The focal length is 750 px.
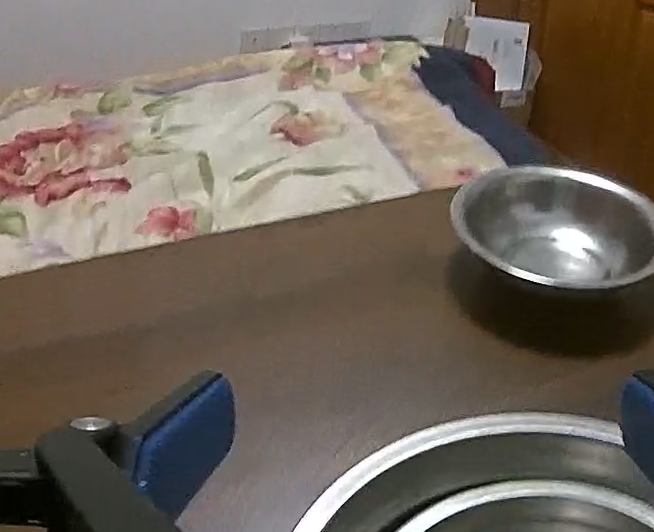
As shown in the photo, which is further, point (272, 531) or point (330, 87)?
point (330, 87)

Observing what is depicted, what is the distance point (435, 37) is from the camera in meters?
2.401

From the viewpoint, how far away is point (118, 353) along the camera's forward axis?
388mm

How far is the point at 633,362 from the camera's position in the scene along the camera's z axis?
0.378 m

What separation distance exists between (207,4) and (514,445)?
207.7 cm

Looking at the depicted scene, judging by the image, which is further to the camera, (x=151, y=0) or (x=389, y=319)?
(x=151, y=0)

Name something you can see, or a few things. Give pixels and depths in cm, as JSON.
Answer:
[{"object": "worktop", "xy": [27, 369], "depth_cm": 37.6}]

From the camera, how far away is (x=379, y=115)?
1.308m

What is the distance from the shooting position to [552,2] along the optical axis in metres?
1.888

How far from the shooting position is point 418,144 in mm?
1219

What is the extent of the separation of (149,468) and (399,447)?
158 mm

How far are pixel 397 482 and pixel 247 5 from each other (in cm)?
210.3

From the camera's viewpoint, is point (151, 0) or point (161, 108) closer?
point (161, 108)

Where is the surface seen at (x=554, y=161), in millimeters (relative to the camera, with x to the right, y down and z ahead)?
(388, -178, 1226)

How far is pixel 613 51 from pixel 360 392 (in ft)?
5.268

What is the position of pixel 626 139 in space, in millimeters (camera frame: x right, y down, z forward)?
(741, -312, 1728)

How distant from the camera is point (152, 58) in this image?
7.050 feet

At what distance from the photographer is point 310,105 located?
1.346 m
